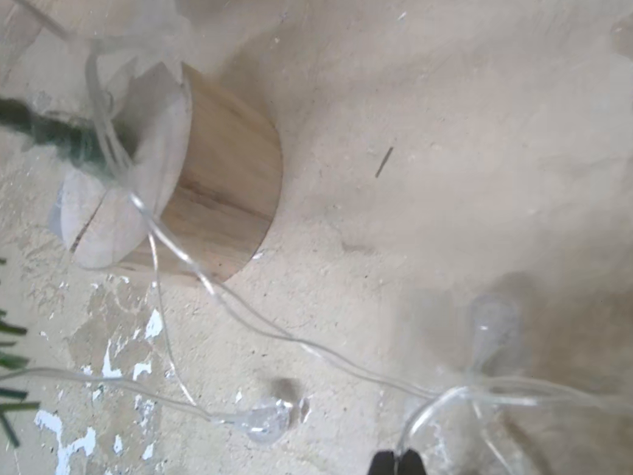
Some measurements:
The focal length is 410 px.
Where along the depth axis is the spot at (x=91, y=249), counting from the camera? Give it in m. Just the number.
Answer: 0.195
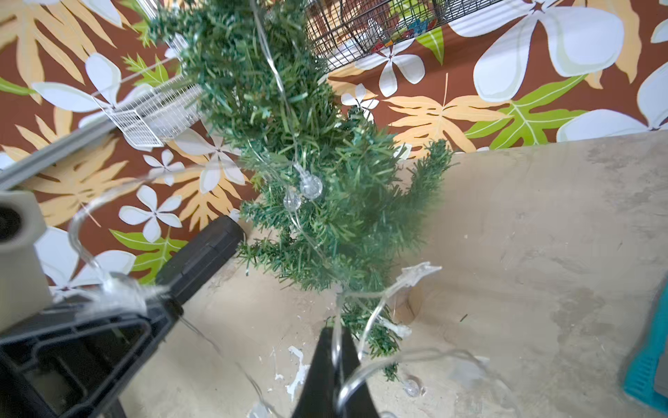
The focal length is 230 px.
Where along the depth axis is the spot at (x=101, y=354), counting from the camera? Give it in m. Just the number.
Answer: 0.146
